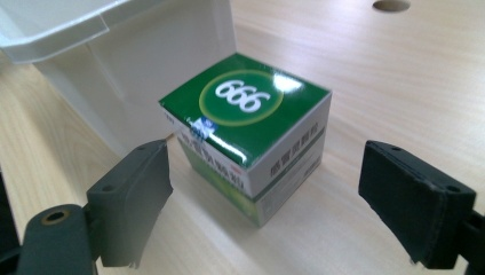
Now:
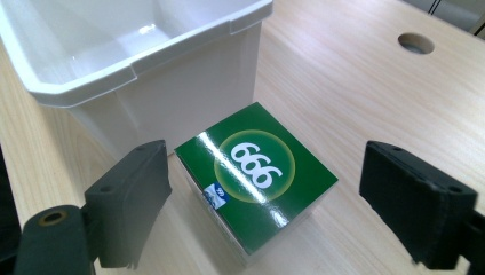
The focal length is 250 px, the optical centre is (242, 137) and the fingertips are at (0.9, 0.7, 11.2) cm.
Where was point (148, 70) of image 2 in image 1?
[119, 23]
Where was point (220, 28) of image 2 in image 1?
out of view
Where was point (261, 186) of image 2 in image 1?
[249, 110]
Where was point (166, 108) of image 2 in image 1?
[148, 75]
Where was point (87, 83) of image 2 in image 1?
[56, 31]
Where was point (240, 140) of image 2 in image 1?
[224, 80]
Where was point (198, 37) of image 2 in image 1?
out of view
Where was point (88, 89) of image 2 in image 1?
[59, 39]
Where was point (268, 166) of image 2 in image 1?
[255, 94]
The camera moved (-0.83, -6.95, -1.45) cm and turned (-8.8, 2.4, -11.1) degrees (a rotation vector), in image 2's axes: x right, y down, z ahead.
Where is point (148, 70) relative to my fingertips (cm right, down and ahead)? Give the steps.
Match in image 1: (119, 23)
Lens distortion: small
Without the rotation = (119, 23) rotated by (8.8, -2.4, 11.1) degrees = (124, -57)
Disparity in y = -57 - 70 = -127 px
Pixels from centre = -57 - 137 = -194 px
Depth = (focal length * move down - pixels from centre * move ahead) / disparity = (250 * (-6.95) - (-194) * (-1.45)) / (-127) = (-1737.5 - 281.3) / (-127) = -2018.8 / (-127) = 15.9 cm
Right of the camera = (x - centre x) * depth / focal length = (148 - 242) * 15.9 / 250 = -6.0 cm
Down from the camera = (y - centre y) * depth / focal length = (70 - 137) * 15.9 / 250 = -4.3 cm
Offset = (right, down, depth) - fingertips = (-6.0, -4.3, 15.9) - (0.9, 0.7, 11.2) = (-6.9, -5.0, 4.7) cm
Would closing now pinch that exact spot? no
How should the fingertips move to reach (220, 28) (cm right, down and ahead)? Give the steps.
Match in image 1: out of view, so can't triangulate
Estimated depth: about 16.9 cm
Right of the camera = (x - centre x) * depth / focal length = (220 - 242) * 16.9 / 250 = -1.5 cm
Down from the camera = (y - centre y) * depth / focal length = (28 - 137) * 16.9 / 250 = -7.4 cm
Offset = (right, down, depth) - fingertips = (-1.5, -7.4, 16.9) - (0.9, 0.7, 11.2) = (-2.4, -8.1, 5.7) cm
Would closing now pinch that exact spot? no
